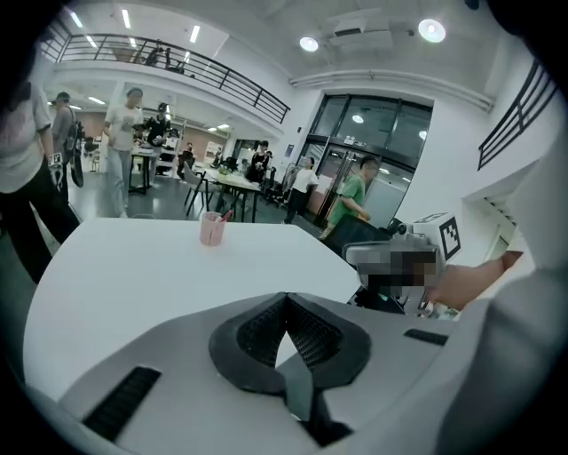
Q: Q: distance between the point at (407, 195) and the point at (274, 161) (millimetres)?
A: Close to 4276 millimetres.
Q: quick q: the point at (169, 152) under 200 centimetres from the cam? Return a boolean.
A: False
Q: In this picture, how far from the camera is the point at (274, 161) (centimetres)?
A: It's 471.6 centimetres away.
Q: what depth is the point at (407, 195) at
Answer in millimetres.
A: Estimated at 2270 millimetres.
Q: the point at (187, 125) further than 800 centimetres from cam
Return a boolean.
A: False
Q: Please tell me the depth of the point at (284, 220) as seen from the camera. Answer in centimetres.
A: Approximately 321.7 centimetres.
